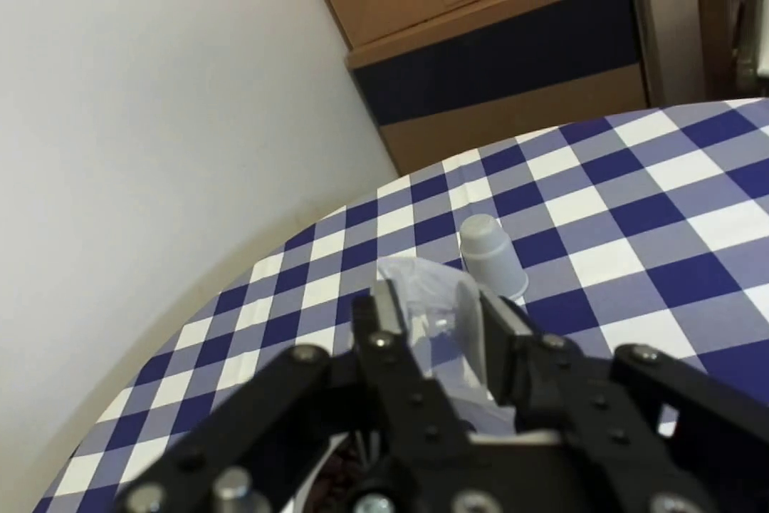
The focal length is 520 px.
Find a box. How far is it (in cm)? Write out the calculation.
Location: (508, 68)
Opposite edges: (368, 108), (638, 33)
Size in pixels = sqrt((638 - 368)^2 + (108 - 33)^2) = 280 px
Physical size ≈ 61.0 cm
Distance = focal length * physical size / size in pixels = 520 * 61.0 / 280 = 113.3 cm
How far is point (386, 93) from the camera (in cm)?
130.0
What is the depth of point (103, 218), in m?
0.646
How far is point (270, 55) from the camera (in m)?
0.999
